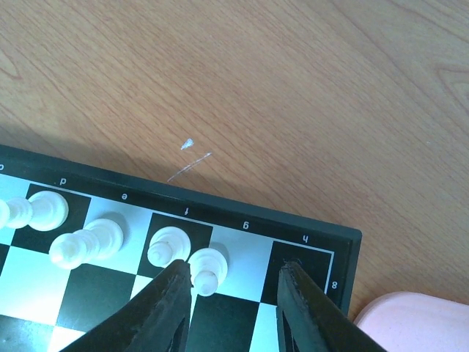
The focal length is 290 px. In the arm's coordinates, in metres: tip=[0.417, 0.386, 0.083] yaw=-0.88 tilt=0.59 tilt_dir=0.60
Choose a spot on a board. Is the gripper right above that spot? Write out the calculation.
Board: at (51, 303)
Spot straight below the gripper: (232, 255)
Offset right in the image ≈ -0.087 m
Offset up in the image ≈ -0.024 m
Image right, in the arm's axes = (cos(yaw), sin(yaw)) = (cos(-0.88), sin(-0.88)) = (0.637, -0.771)
Image up, in the arm's axes = (-sin(yaw), cos(yaw)) = (0.771, 0.637)
Move = offset right * image right + offset up * image up = -0.087 * (0.637, -0.771) + (-0.024) * (0.771, 0.637) = (-0.074, 0.052) m
Target = tip + move = (0.417, 0.386) + (-0.074, 0.052) = (0.343, 0.438) m
Distance to move = sqrt((-0.074)^2 + 0.052^2) = 0.090 m
Lined up (within 0.02 m)? 0.090 >= 0.02, so no
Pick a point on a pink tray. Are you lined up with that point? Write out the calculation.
Pink tray: at (406, 322)
Spot straight below the gripper: (232, 255)
Offset right in the image ≈ 0.099 m
Offset up in the image ≈ -0.039 m
Image right, in the arm's axes = (cos(yaw), sin(yaw)) = (cos(-0.88), sin(-0.88)) = (0.637, -0.771)
Image up, in the arm's axes = (-sin(yaw), cos(yaw)) = (0.771, 0.637)
Move = offset right * image right + offset up * image up = 0.099 * (0.637, -0.771) + (-0.039) * (0.771, 0.637) = (0.033, -0.101) m
Target = tip + move = (0.417, 0.386) + (0.033, -0.101) = (0.450, 0.285) m
Distance to move = sqrt(0.033^2 + (-0.101)^2) = 0.106 m
Lined up (within 0.02 m)? 0.106 >= 0.02, so no
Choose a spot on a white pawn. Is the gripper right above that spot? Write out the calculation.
White pawn: at (100, 240)
Spot straight below the gripper: (232, 255)
Offset right in the image ≈ -0.060 m
Offset up in the image ≈ 0.008 m
Image right, in the arm's axes = (cos(yaw), sin(yaw)) = (cos(-0.88), sin(-0.88)) = (0.637, -0.771)
Image up, in the arm's axes = (-sin(yaw), cos(yaw)) = (0.771, 0.637)
Move = offset right * image right + offset up * image up = -0.060 * (0.637, -0.771) + 0.008 * (0.771, 0.637) = (-0.032, 0.051) m
Target = tip + move = (0.417, 0.386) + (-0.032, 0.051) = (0.385, 0.437) m
Distance to move = sqrt((-0.032)^2 + 0.051^2) = 0.060 m
Lined up (within 0.02 m)? 0.060 >= 0.02, so no
